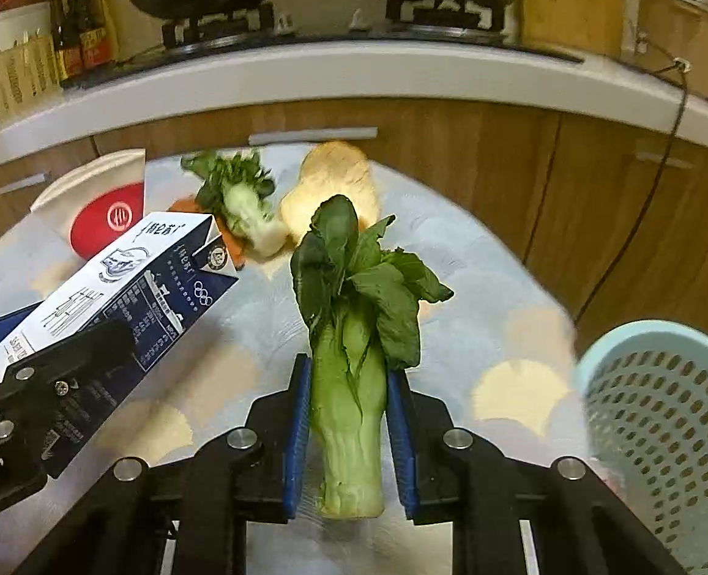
Euclidean distance the bok choy seen at [355, 363] to the counter seen at [254, 320]: 12 cm
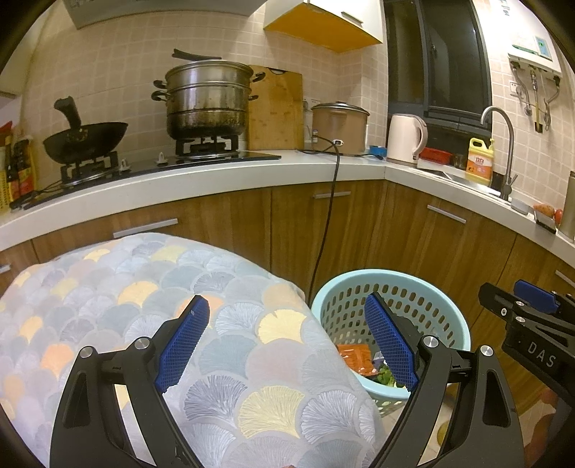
Euclidean distance the cloth-covered table seen at [151, 288] to the spot at pixel [171, 270]: 4 cm
